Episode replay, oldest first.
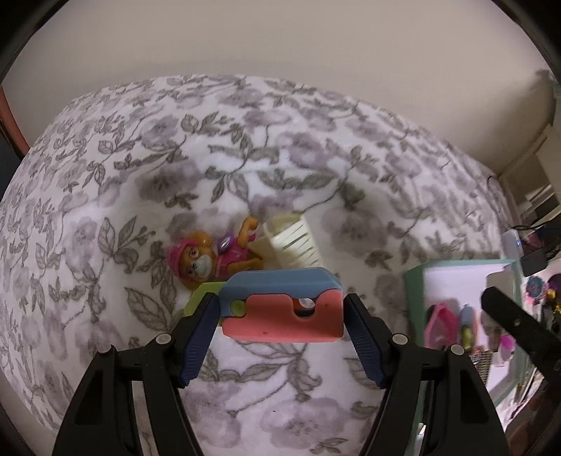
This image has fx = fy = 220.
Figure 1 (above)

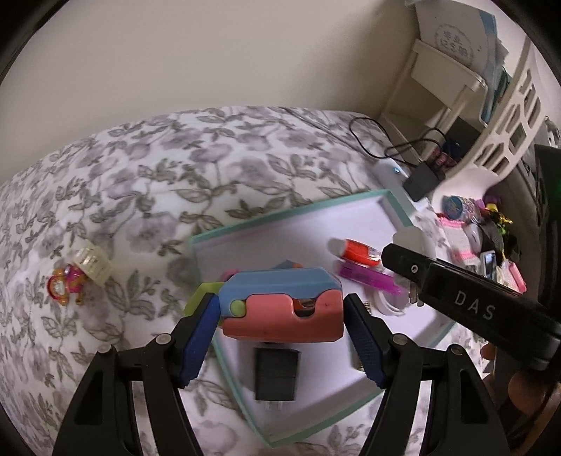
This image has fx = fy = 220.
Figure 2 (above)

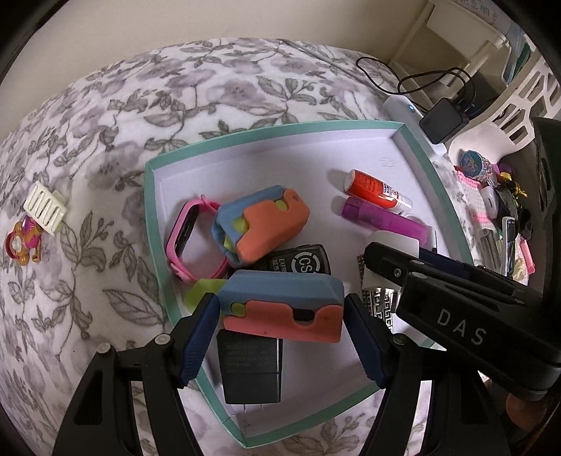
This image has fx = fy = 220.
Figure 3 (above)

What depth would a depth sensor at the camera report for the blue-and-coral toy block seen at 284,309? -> around 10.6 cm
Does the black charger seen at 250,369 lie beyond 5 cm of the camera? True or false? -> true
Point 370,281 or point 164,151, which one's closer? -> point 370,281
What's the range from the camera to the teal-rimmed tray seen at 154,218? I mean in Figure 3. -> around 14.0 cm
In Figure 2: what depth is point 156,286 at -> around 21.3 cm
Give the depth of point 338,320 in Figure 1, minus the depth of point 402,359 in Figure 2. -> 4.6 cm
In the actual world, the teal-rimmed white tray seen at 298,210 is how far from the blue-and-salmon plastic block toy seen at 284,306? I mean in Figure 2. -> around 16.6 cm
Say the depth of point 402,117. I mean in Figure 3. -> around 23.8 cm
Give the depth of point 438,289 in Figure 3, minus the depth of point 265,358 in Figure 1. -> -9.9 cm
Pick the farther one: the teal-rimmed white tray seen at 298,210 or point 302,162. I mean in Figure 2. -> point 302,162
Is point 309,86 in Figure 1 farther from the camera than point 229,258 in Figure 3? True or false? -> true
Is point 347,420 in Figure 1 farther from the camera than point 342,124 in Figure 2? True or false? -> false
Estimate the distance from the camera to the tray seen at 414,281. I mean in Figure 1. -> around 18.2 cm
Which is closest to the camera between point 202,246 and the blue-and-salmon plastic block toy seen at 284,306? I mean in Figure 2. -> the blue-and-salmon plastic block toy seen at 284,306
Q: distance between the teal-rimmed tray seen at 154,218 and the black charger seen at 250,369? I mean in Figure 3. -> around 12.5 cm
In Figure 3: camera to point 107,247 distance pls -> around 14.6 cm
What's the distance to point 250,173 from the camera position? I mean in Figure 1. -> around 22.6 cm
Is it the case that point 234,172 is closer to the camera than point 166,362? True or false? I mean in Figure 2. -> false
